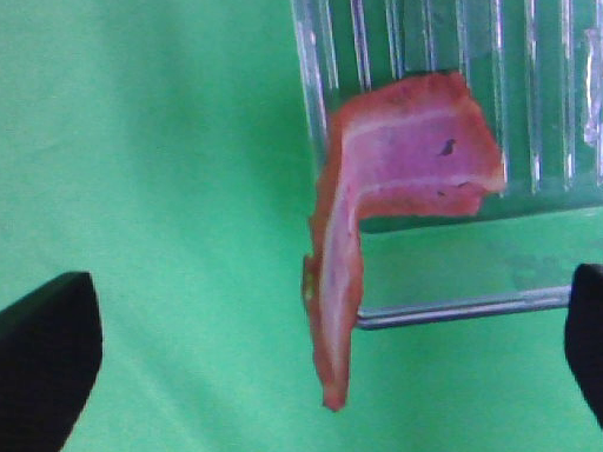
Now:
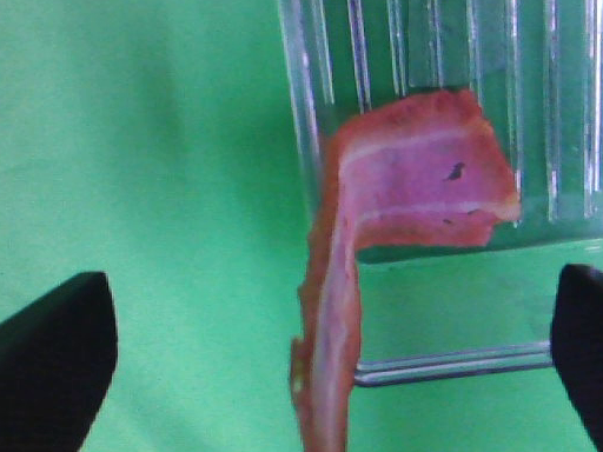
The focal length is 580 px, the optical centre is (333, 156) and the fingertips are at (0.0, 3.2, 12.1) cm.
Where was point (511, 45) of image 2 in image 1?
[495, 32]
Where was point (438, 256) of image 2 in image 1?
[432, 224]
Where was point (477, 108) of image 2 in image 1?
[466, 90]
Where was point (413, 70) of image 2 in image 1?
[409, 55]
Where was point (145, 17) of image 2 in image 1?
[170, 7]
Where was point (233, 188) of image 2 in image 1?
[247, 163]
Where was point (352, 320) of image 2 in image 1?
[355, 272]
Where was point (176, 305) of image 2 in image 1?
[195, 272]
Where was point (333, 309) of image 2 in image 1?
[337, 254]
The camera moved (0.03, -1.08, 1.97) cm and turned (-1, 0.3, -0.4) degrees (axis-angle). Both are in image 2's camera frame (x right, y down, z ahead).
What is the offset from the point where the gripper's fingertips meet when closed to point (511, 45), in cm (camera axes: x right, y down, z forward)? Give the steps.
Match in image 1: (495, 32)
Lens distortion: small
With the camera's turn undone = (495, 32) rotated by (1, -0.3, 0.4) degrees = (493, 23)
Parallax in y = 23 − 45 = -22 px
Pixels from centre = 23 − 156 = -133 px
Depth = (focal length × move down − pixels from centre × move ahead) / parallax = (580 × (-1.08) − (-133) × 1.97) / (-22) = (-626.4 − (-262.01)) / (-22) = -364.39 / (-22) = 16.6 cm
Right of the camera = (x − centre x) × depth / focal length = (511 − 333) × 16.6 / 580 = 5.1 cm
Down from the camera = (y − centre y) × depth / focal length = (45 − 156) × 16.6 / 580 = -3.2 cm
From the fingertips = (right, down, depth) − fingertips = (5.1, -3.2, 16.6) − (0.0, 3.2, 12.1) = (5.1, -6.4, 4.5) cm
Between the fingers? no
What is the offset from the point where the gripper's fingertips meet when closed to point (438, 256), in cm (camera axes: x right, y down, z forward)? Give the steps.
Match in image 1: (432, 224)
Lens distortion: small
With the camera's turn undone = (432, 224) rotated by (1, -0.3, 0.4) degrees = (428, 214)
Parallax in y = 214 − 256 = -42 px
Pixels from centre = 214 − 156 = 58 px
Depth = (focal length × move down − pixels from centre × move ahead) / parallax = (580 × (-1.08) − 58 × 1.97) / (-42) = (-626.4 − 114.26) / (-42) = -740.66 / (-42) = 17.6 cm
Right of the camera = (x − centre x) × depth / focal length = (438 − 333) × 17.6 / 580 = 3.2 cm
Down from the camera = (y − centre y) × depth / focal length = (256 − 156) × 17.6 / 580 = 3.0 cm
From the fingertips = (right, down, depth) − fingertips = (3.2, 3.0, 17.6) − (0.0, 3.2, 12.1) = (3.2, -0.2, 5.5) cm
Between the fingers? no
